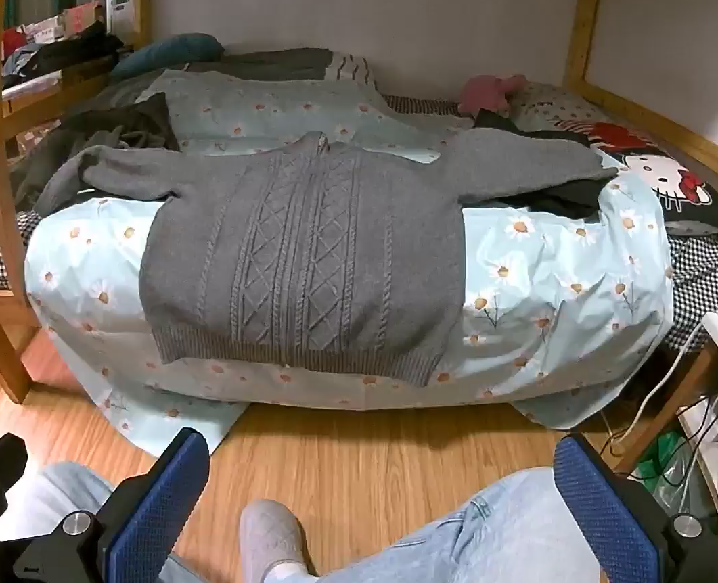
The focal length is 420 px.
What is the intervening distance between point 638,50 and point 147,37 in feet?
6.469

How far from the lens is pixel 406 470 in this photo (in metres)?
0.828

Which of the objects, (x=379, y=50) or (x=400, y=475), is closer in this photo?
(x=400, y=475)

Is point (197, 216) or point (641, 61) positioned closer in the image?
point (197, 216)

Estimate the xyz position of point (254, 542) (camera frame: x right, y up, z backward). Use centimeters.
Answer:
(-18.6, -42.8, -60.6)

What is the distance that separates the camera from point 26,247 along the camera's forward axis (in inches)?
25.15

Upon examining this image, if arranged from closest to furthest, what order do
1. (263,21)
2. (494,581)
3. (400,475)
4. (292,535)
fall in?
(494,581) → (292,535) → (400,475) → (263,21)

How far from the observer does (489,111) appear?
88.8 centimetres

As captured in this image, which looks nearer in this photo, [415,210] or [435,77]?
[415,210]

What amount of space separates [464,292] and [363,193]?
0.850ft

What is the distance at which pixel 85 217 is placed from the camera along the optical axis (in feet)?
2.236

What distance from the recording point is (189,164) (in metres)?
0.798

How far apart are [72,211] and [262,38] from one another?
124.3 centimetres

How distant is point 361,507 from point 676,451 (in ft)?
2.114

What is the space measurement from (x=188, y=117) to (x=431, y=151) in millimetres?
673

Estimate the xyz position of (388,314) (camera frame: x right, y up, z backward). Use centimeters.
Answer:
(4.5, -3.5, -64.5)

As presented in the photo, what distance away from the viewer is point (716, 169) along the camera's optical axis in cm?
73.3

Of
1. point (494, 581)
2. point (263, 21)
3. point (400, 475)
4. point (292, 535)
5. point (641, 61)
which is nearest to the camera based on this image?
point (494, 581)

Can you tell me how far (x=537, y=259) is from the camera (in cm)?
67.2

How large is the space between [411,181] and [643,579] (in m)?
0.762

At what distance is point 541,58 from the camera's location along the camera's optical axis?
150.1cm

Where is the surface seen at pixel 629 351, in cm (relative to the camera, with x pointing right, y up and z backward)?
(53.5, -11.0, -69.5)

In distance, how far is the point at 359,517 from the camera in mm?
740
